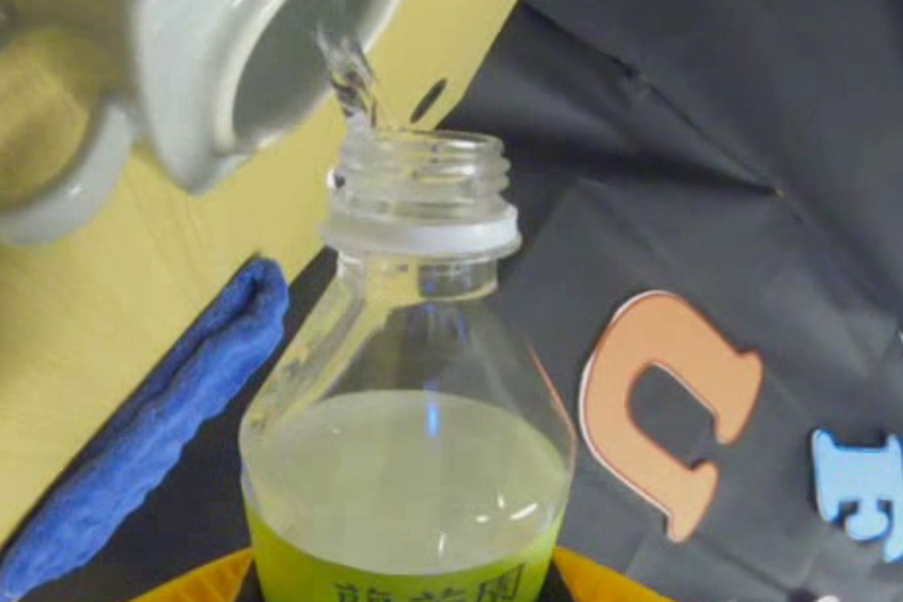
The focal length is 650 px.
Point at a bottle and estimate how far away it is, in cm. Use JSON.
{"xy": [403, 426], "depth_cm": 9.5}
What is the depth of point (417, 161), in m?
0.090
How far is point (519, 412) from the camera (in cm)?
9.9
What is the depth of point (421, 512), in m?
0.093
